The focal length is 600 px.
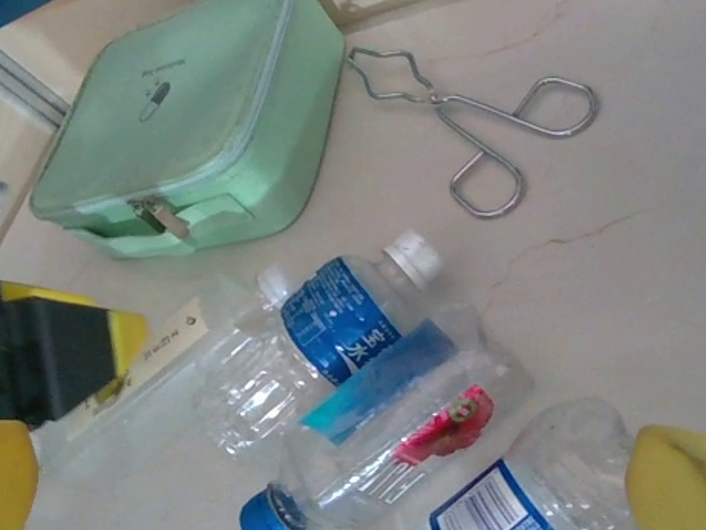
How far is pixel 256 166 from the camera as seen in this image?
0.411 meters

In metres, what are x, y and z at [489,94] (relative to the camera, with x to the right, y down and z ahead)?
(0.094, -0.119, 0.417)

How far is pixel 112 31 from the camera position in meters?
0.666

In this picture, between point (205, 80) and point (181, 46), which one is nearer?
point (205, 80)

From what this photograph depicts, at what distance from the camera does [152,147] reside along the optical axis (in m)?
0.447

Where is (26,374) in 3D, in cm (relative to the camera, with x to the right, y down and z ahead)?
(-15.5, 5.2, 28.0)

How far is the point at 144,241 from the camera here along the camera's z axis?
0.463 meters

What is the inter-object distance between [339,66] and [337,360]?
28.8cm

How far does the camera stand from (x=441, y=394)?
0.277 metres

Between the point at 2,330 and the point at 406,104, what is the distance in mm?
312

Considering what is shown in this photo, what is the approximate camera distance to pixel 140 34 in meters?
0.552

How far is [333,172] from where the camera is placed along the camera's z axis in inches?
18.12

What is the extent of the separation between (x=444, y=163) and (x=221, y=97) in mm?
165

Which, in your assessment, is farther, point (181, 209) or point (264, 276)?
point (181, 209)

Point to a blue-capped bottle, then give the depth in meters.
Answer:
(388,431), 0.282 meters

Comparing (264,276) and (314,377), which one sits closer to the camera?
(314,377)

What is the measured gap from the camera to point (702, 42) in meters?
0.351

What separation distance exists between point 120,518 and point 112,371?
156 millimetres
